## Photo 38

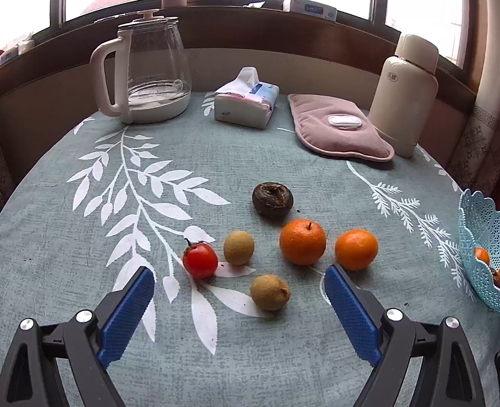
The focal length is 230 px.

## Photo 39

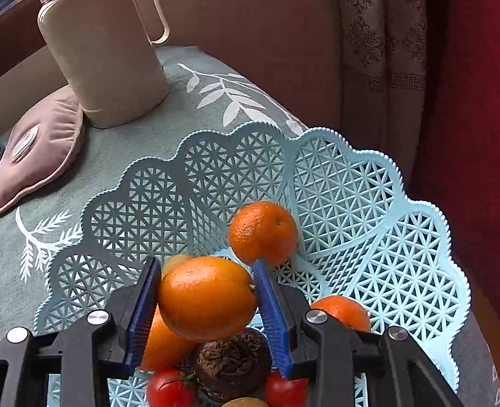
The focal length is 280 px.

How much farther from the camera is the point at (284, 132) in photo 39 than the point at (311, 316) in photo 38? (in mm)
83
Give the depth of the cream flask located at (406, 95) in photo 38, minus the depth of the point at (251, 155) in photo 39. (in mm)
134
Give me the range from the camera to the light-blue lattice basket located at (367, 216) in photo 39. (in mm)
153
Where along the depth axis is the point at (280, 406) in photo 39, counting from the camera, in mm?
104
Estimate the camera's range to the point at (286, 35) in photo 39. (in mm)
631
